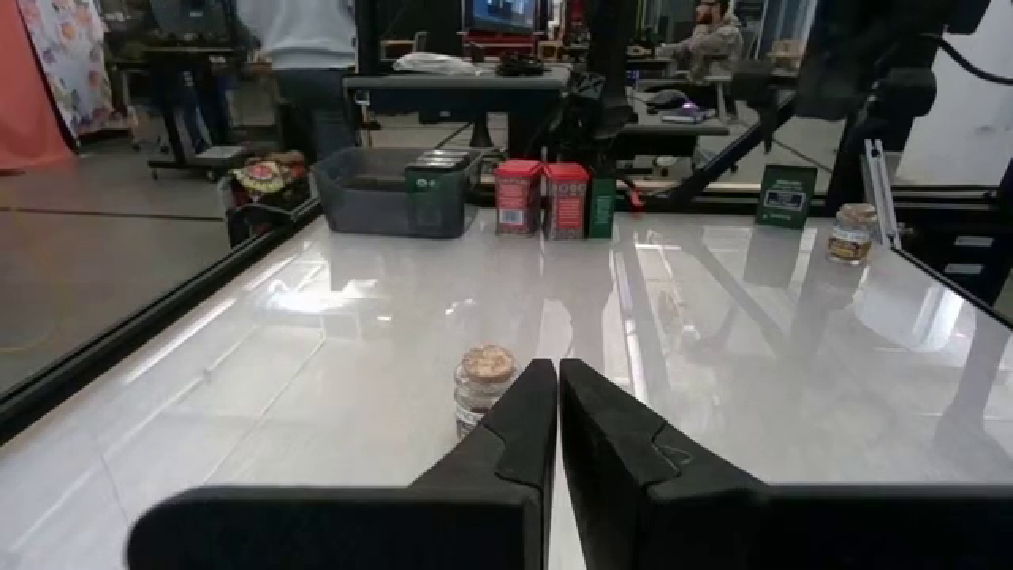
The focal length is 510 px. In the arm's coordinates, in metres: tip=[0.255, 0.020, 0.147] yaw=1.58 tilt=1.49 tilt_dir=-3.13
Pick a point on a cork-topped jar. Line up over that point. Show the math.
Cork-topped jar: pixel (486, 369)
Spot straight below the gripper: below the picture
Error right in the picture ≈ -0.024 m
Error up in the picture ≈ 0.146 m
Picture right, in the arm's axes = (cos(yaw), sin(yaw)) = (cos(1.58), sin(1.58)) = (-0.009, 1.000)
Picture up, in the arm's axes = (-sin(yaw), cos(yaw)) = (-1.000, -0.009)
Move = error right · picture right + error up · picture up = -0.024 · (-0.009, 1.000) + 0.146 · (-1.000, -0.009) = (-0.146, -0.025) m
Goal = tip + move = (0.255, 0.020) + (-0.146, -0.025) = (0.109, -0.005) m
Distance to move = √((-0.146)² + (-0.025)²) = 0.148 m
Lined up before moving (within 0.02 m)? 0.148 ≥ 0.02, so no
